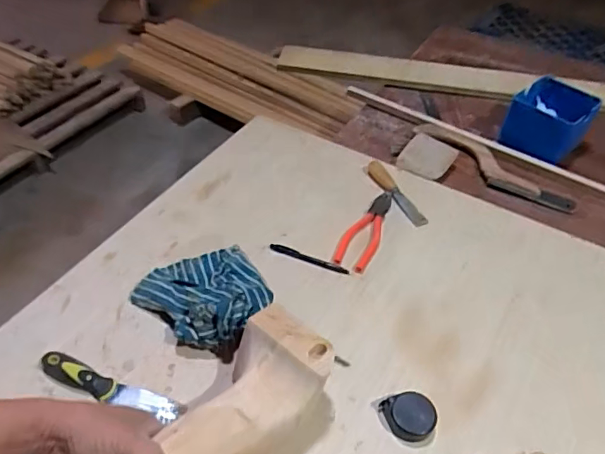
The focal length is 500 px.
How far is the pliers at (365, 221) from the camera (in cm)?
84.1
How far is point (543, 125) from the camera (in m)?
0.96
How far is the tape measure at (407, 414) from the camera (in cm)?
61.8
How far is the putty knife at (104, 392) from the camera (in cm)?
63.8
